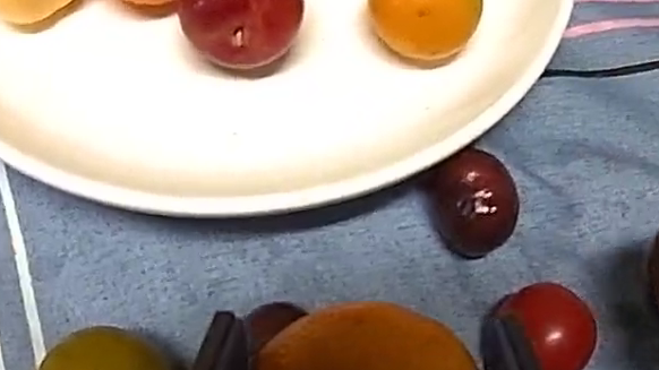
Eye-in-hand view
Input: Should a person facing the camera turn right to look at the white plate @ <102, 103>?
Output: yes
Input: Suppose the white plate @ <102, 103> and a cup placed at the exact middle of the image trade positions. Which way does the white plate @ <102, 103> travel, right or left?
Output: right
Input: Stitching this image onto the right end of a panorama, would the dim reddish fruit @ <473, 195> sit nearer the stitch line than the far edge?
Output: no
